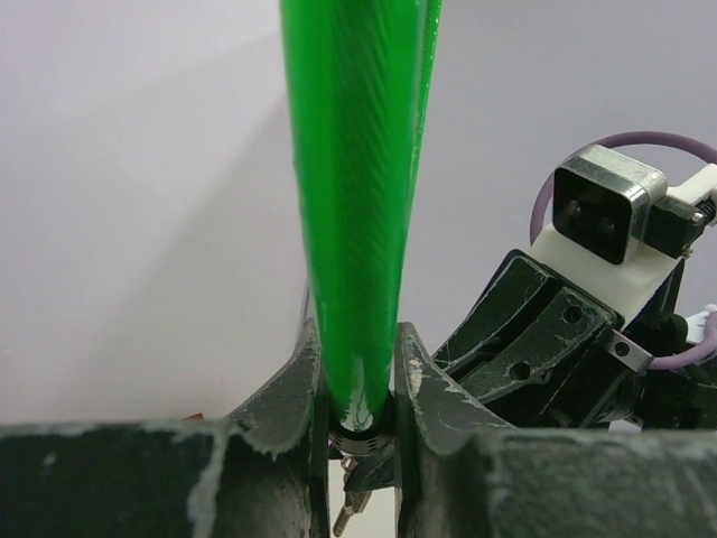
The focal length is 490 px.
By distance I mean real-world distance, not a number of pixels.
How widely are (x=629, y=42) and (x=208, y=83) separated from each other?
2.228ft

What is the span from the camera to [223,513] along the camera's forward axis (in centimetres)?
3.6

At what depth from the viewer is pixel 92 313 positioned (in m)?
0.718

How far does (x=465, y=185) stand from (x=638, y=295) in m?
0.733

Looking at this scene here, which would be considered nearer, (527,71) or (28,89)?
(28,89)

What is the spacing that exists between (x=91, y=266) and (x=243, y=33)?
0.447 metres

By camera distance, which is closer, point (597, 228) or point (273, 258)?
point (597, 228)

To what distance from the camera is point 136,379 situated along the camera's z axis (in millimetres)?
798

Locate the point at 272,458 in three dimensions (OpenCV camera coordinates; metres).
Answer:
(-0.007, 0.016, 0.042)

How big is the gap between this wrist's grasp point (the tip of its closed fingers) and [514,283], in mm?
99

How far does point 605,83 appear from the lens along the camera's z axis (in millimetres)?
779

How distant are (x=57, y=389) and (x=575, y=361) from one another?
0.735 metres

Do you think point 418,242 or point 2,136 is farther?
point 418,242

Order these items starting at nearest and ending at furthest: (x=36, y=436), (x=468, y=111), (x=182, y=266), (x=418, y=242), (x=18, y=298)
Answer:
(x=36, y=436) → (x=18, y=298) → (x=182, y=266) → (x=468, y=111) → (x=418, y=242)

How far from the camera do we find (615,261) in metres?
0.210

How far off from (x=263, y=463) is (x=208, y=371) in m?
0.930

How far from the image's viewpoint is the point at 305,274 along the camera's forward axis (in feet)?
3.569

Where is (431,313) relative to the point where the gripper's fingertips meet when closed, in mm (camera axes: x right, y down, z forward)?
(142, 68, 805)

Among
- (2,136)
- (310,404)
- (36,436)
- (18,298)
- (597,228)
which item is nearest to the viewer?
(36,436)

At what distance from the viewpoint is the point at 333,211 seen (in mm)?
63

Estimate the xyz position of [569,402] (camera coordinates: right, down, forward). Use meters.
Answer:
(0.094, 0.060, 0.212)

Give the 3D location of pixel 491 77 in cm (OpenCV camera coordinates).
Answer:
(24.5, -35.3, 88.4)

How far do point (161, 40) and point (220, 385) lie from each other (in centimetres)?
60.5

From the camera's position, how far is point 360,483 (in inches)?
7.21

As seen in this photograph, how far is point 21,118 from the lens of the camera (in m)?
0.596

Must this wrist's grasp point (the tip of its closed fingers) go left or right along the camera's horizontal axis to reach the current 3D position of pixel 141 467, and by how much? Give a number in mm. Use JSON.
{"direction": "left", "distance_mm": 18}

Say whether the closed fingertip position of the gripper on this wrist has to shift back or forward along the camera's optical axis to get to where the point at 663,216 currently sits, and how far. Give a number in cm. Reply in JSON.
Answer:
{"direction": "forward", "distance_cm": 4.1}
